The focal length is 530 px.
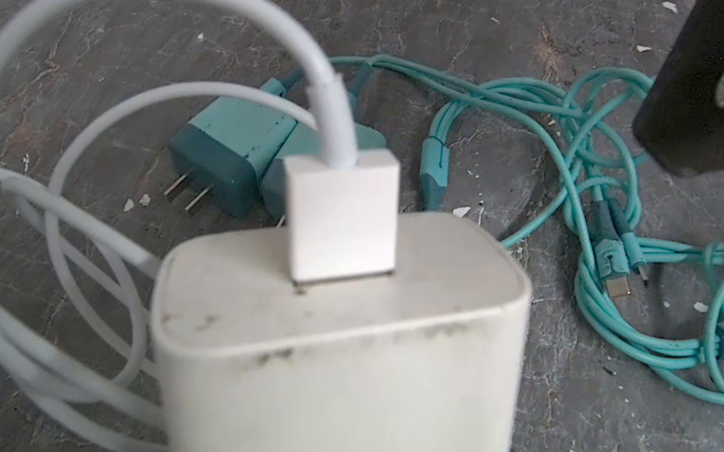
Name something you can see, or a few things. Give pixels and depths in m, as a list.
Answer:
- white plug [341,394]: 0.061 m

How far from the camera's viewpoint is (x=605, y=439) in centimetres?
20.0

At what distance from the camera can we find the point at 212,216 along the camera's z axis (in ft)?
0.79

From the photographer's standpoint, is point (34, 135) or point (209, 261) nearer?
point (209, 261)

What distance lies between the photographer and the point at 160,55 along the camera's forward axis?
0.29 m

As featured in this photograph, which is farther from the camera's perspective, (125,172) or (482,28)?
(482,28)

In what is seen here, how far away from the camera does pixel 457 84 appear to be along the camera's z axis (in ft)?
0.89

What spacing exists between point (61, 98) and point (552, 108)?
25.1 cm

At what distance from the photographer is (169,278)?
0.07 metres

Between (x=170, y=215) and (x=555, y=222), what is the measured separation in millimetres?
176

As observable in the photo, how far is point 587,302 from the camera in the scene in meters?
0.22

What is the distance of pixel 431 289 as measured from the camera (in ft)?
0.21

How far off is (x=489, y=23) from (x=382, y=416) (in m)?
0.29

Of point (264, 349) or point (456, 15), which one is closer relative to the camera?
point (264, 349)

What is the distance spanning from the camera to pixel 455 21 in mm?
312

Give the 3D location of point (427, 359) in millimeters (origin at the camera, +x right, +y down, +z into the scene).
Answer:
(7, 14, 62)

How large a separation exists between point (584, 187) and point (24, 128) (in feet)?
0.89

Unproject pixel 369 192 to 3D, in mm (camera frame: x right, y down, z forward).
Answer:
(1, -4, 62)
